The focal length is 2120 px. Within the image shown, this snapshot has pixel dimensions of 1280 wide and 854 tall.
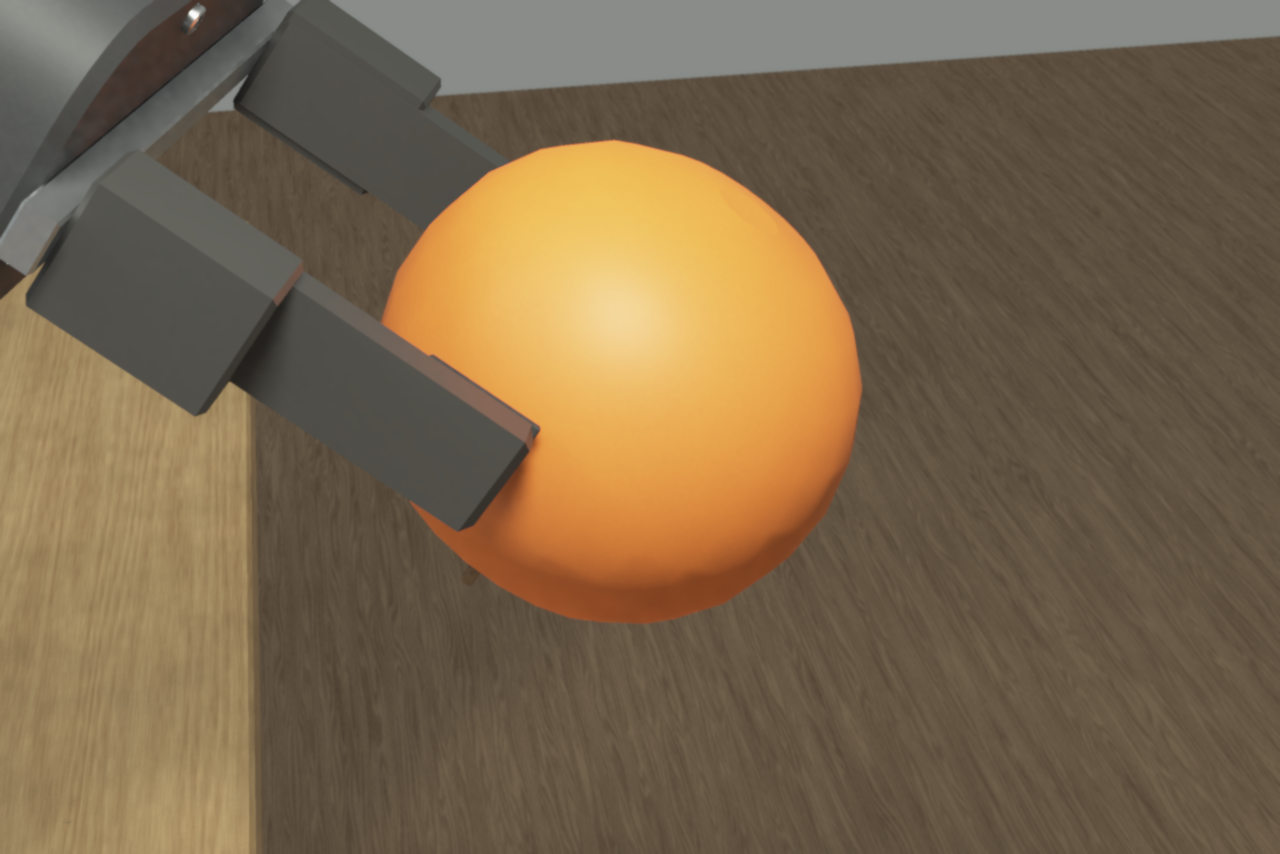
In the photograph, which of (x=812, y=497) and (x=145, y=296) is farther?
(x=812, y=497)

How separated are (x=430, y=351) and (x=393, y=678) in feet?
7.156

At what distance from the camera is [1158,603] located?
2.588m

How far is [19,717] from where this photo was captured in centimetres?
77.9

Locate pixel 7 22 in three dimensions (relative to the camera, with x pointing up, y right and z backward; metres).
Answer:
(0.054, -0.085, -0.284)

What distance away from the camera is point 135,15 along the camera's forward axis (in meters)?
0.293

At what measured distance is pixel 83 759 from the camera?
0.754 m

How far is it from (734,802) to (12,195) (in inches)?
79.16

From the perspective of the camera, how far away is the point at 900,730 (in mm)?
2359

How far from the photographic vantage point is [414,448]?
31.2 centimetres

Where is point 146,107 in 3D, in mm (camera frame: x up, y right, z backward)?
(50, -77, -331)

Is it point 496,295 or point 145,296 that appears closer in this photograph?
point 145,296

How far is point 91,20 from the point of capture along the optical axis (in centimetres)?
28.8

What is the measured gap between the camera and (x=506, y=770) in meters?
2.307

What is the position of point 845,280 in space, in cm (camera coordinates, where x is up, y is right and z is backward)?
(24.3, 34.1, -351.9)

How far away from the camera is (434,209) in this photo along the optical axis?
1.291 feet

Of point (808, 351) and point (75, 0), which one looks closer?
point (75, 0)

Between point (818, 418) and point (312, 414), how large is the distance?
0.079 metres

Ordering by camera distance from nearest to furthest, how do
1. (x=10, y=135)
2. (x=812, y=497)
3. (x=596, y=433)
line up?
1. (x=10, y=135)
2. (x=596, y=433)
3. (x=812, y=497)

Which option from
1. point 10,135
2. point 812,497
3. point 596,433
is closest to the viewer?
point 10,135

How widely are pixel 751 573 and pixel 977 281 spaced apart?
3.218 m
